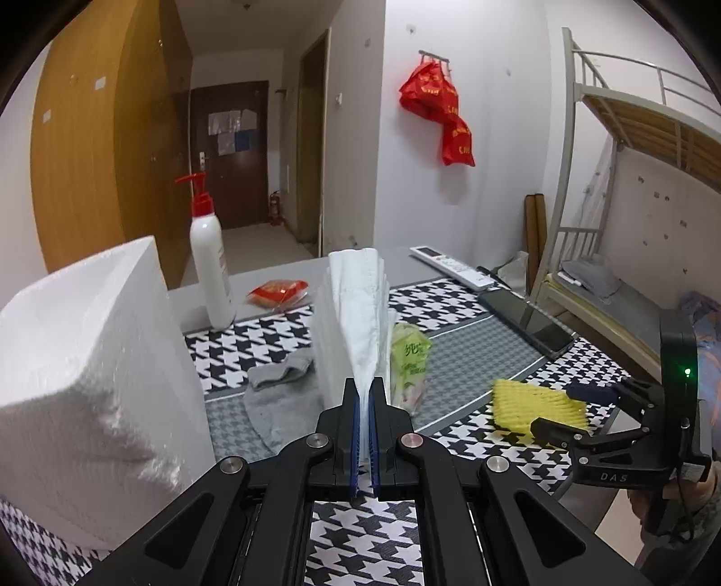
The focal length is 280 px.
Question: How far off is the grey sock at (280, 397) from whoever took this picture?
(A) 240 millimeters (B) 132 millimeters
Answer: A

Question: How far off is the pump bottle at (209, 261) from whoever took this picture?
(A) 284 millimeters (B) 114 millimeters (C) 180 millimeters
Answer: A

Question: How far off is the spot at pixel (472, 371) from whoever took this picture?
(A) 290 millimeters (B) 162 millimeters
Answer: A

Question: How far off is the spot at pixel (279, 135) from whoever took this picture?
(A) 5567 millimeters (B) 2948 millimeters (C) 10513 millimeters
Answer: B

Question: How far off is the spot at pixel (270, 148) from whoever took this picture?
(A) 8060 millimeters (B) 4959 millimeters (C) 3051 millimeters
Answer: C

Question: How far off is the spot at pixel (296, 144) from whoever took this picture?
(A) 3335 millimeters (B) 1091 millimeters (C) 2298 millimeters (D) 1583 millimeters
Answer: C

